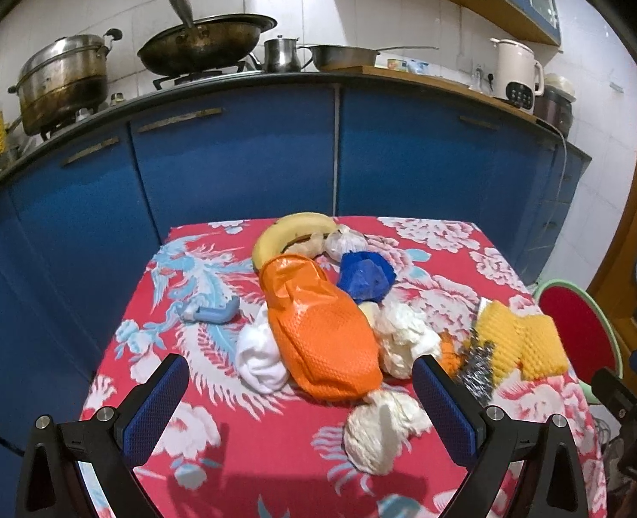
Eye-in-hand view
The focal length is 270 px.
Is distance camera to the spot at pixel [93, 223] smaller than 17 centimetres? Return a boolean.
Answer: False
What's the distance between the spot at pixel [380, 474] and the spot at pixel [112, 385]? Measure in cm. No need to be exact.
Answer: 26
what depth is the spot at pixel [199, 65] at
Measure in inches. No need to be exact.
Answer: 19
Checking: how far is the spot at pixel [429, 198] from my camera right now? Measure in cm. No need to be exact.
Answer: 61
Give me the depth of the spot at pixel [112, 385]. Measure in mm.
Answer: 183
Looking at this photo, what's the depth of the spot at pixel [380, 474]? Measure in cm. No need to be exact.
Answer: 14
